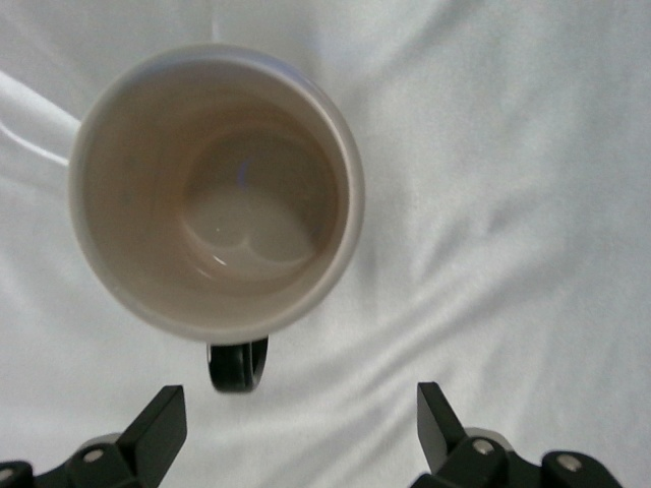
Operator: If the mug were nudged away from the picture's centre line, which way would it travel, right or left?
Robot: Left
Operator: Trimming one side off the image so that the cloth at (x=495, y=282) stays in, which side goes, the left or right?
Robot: Left
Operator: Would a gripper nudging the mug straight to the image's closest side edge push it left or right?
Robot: Left
